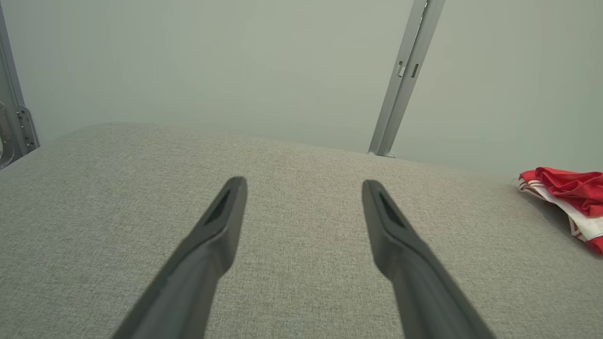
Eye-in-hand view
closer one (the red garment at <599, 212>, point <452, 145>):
red garment at <599, 212>
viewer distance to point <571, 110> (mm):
766
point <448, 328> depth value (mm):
62
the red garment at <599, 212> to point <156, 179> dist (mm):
535
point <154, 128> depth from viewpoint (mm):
444
